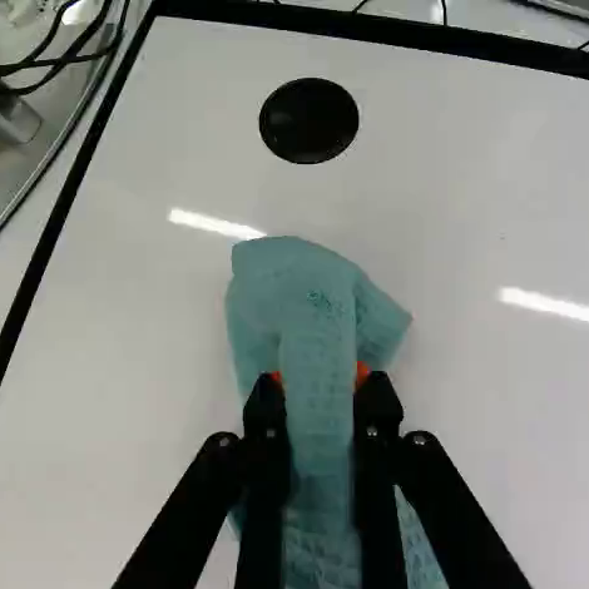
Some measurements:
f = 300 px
Input: What distance is the round black grommet from the camera at, in millimeters?
Output: 266 mm
Input: Not the length, the width: how wide is the round black grommet, in millimeters?
Output: 90 mm
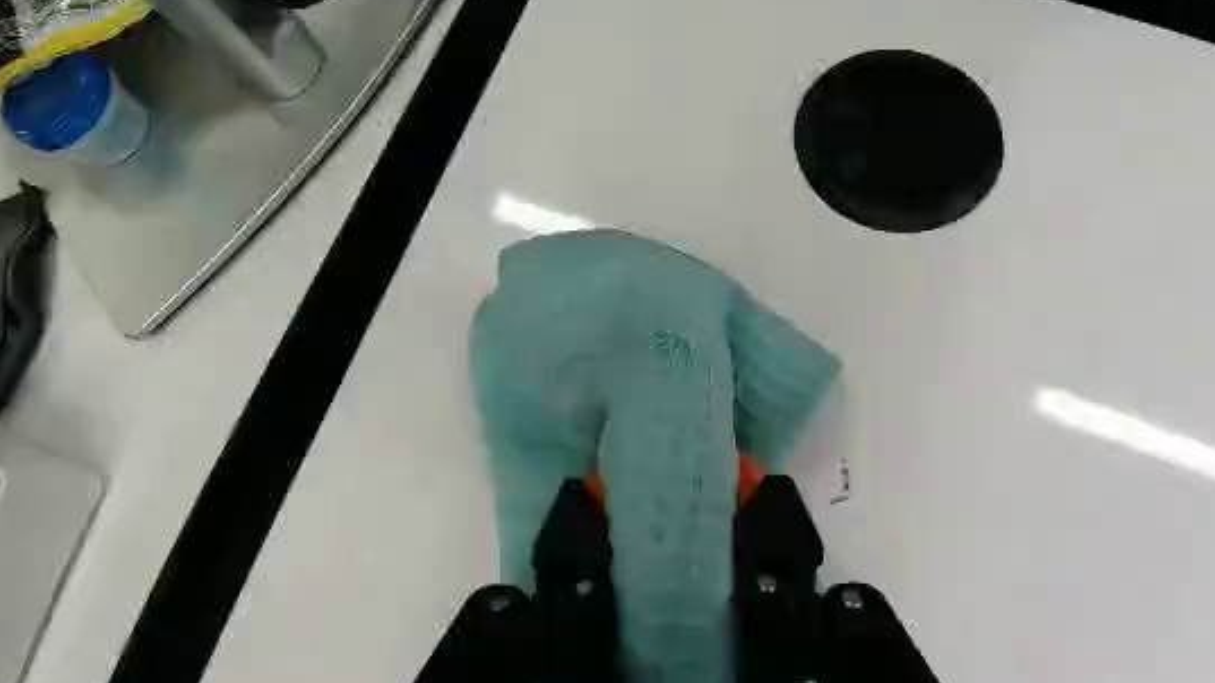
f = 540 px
Input: What distance is the flat black disc from the camera at, in millimeters?
Output: 233 mm
Input: Not the length, the width: how wide is the flat black disc, in millimeters?
Output: 90 mm
